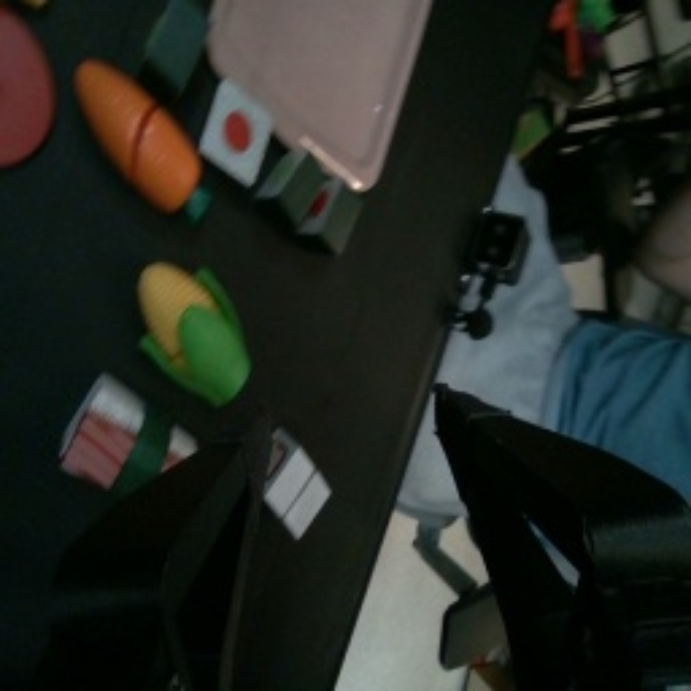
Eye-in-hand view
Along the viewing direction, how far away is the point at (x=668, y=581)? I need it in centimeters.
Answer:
Around 7.2cm
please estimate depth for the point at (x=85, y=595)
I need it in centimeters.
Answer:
Around 6.9cm
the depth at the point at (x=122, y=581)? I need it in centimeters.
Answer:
Around 6.9cm
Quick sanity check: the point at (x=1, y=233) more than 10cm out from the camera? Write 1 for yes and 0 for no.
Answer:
1
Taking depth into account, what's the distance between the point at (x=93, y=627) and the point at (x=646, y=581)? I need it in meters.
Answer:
Around 0.093m
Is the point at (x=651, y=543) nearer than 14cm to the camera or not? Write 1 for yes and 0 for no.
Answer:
1
